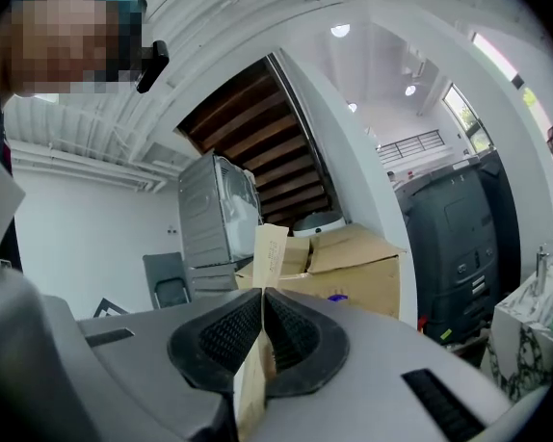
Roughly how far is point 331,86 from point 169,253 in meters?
2.73

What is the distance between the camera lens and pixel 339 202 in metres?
2.11

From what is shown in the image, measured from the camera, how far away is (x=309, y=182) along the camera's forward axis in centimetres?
196.7

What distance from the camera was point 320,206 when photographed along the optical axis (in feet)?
7.39

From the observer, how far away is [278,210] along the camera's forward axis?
241.3 centimetres

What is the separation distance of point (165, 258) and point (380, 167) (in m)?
2.64

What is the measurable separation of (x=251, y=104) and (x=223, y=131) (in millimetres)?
442

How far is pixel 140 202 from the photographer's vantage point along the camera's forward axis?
5.849 ft

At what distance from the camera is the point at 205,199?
37.22 inches

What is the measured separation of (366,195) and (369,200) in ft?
0.12

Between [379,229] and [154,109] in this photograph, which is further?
[154,109]

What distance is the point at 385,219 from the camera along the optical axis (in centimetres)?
50.3

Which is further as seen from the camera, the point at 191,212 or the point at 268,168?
the point at 268,168

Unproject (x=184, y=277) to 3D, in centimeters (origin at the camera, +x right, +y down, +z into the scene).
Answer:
(-146.9, 93.2, 202.0)

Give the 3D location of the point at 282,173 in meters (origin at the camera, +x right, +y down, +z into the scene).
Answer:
(0.088, -0.638, 1.905)

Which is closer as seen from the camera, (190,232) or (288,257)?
(288,257)

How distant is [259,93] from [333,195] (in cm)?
168.1

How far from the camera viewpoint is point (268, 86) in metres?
1.11

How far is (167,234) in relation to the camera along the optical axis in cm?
209.9

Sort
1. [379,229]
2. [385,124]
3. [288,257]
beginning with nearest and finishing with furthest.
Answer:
[379,229] < [288,257] < [385,124]

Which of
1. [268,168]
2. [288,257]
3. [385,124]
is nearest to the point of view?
[288,257]

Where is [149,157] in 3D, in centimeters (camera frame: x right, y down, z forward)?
(-177.9, -89.0, 152.8)

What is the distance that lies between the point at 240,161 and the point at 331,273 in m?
1.83
